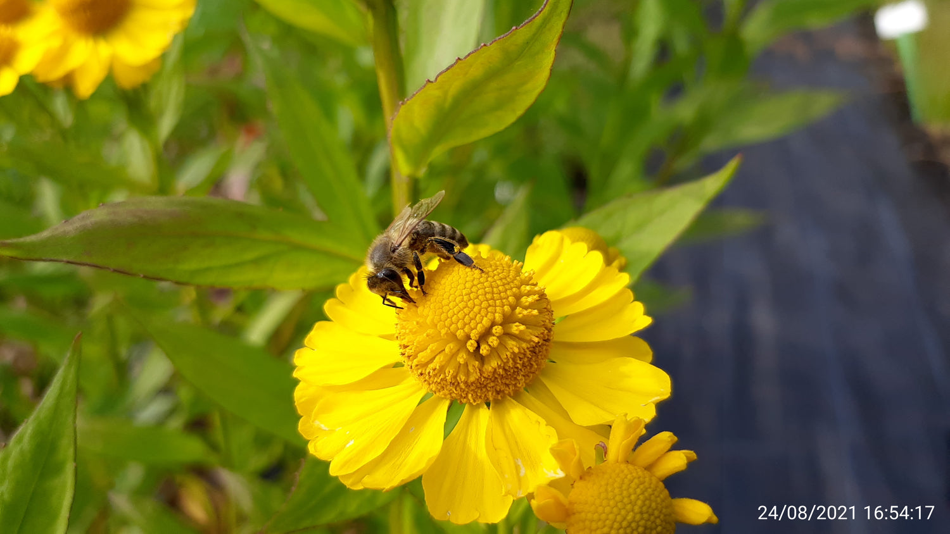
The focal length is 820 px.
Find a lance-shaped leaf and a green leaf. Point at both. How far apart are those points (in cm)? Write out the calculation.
Lance-shaped leaf: pixel (655, 217), depth ≈ 9.5 cm
Green leaf: pixel (318, 152), depth ≈ 10.4 cm
Difference in the image plane ≈ 4.2 cm
Depth difference = 10.4 - 9.5 = 0.9 cm
Total distance = sqrt(difference in the image plane^2 + depth difference^2) = sqrt(4.2^2 + 0.9^2) = 4.3 cm
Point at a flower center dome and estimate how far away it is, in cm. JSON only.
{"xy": [476, 330], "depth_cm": 8.4}
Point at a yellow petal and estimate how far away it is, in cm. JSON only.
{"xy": [607, 389], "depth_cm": 8.4}
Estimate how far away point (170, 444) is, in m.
0.128
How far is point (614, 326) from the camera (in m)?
0.086
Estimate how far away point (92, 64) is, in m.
0.116
